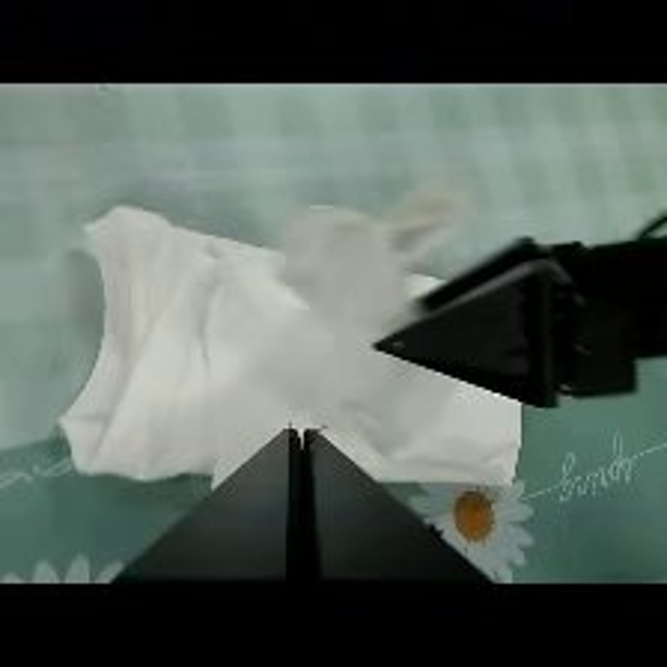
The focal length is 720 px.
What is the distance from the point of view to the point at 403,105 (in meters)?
0.600

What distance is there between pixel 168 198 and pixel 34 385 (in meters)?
0.156

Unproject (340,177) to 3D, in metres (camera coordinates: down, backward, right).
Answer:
(-0.131, -0.559, 0.023)

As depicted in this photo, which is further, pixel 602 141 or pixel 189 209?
pixel 602 141

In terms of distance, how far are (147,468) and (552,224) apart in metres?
0.426

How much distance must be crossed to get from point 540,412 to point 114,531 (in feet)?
1.184

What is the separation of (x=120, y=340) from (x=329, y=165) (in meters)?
0.217

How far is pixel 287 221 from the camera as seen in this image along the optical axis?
1.728 ft

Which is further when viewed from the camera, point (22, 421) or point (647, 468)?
point (647, 468)

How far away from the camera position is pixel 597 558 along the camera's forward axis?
59.8 centimetres

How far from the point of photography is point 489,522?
55.9cm

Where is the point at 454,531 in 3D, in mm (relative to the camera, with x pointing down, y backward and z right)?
(142, -542, 108)

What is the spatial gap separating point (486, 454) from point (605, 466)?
0.147m

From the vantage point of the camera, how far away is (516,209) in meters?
0.637

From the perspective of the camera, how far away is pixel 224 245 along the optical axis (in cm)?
50.0

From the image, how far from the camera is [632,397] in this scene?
0.657 m

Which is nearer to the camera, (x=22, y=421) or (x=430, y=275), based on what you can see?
(x=22, y=421)

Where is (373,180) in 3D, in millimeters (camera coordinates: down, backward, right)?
(-132, -572, 50)

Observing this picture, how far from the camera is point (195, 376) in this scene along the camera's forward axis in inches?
18.51

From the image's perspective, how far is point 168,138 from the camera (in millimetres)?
501

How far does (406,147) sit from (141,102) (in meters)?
0.220
